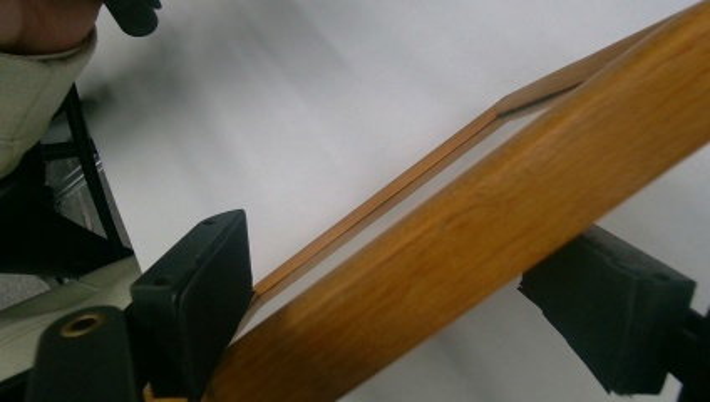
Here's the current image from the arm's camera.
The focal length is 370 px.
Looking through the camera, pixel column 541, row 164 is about 61 mm away.
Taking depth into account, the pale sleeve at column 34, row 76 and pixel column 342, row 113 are 177 mm apart.
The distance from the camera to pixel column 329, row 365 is 68 mm.
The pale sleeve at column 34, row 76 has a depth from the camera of 207 mm.
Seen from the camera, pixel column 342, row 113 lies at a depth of 217 mm.
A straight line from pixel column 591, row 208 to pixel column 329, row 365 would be 55 mm long.
